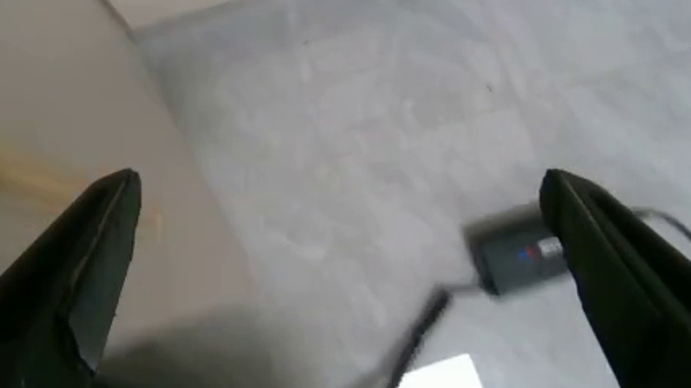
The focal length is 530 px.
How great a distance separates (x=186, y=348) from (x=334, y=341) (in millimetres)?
217

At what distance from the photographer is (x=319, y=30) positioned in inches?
33.21

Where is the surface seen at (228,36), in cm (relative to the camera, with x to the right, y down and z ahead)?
(-18.7, -24.9, 83.0)

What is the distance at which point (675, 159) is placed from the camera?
82.9cm

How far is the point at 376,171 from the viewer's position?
2.687 feet

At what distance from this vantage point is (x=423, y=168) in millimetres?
823

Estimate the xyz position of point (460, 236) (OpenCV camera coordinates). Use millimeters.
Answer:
(169, 63, 809)

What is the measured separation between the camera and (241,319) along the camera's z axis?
778 millimetres

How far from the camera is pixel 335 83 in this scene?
83.5cm

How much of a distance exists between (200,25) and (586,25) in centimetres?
60.6

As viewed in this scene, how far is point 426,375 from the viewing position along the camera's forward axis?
0.78 meters

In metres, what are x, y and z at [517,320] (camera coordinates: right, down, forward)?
(0.249, 0.185, 0.797)

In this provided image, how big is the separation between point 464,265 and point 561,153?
22.7 cm

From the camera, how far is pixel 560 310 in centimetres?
80.3

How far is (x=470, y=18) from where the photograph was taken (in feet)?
2.82

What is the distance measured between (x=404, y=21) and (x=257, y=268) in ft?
1.48

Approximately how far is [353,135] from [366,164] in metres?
0.05

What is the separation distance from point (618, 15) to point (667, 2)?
0.08 m
